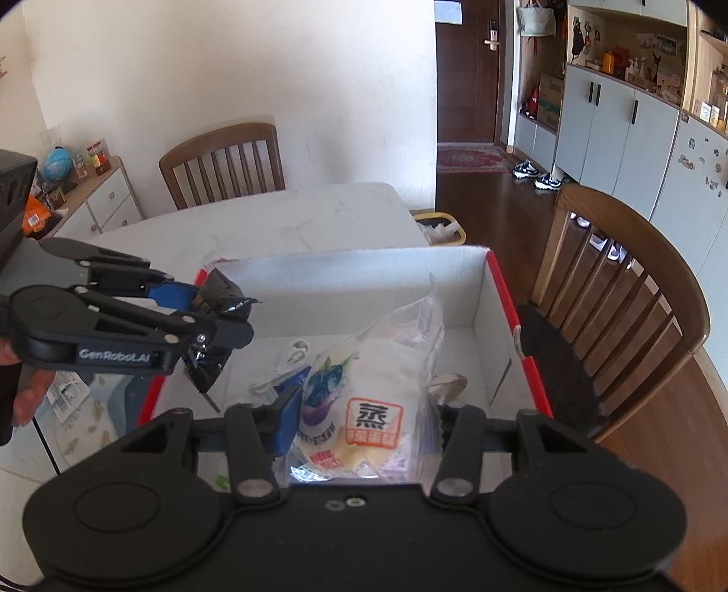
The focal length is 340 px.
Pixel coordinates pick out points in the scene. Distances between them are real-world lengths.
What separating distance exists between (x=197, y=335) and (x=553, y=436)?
167 millimetres

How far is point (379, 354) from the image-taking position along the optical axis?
10.9 centimetres

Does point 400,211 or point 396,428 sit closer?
point 396,428

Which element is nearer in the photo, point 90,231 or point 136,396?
point 136,396

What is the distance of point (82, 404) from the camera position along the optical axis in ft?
1.063

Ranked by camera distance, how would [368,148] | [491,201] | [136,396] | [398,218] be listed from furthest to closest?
[491,201] → [368,148] → [398,218] → [136,396]

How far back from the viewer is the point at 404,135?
1.176 m

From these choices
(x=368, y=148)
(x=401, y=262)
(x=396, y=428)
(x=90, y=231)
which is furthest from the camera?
(x=368, y=148)

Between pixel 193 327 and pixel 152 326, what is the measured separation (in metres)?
0.024

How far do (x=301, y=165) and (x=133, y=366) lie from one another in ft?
4.123

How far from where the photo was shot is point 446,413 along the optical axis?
3.74 inches

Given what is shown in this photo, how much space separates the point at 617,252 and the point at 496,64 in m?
1.943

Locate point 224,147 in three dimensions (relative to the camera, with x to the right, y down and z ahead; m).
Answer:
(-0.482, -0.591, 1.058)

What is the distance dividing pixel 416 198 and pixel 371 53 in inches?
25.58

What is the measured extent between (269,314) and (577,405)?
2.086 feet

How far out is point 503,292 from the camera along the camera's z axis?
0.833 feet

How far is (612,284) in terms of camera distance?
1.835 ft

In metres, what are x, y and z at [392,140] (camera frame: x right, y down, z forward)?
(0.137, -0.657, 1.189)

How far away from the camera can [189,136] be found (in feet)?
3.487

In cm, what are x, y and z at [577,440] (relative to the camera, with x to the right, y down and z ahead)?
(5.5, 3.2, 6.7)

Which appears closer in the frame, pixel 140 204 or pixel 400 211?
pixel 400 211

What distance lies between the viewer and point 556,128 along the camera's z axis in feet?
6.156

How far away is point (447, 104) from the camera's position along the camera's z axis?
8.120ft
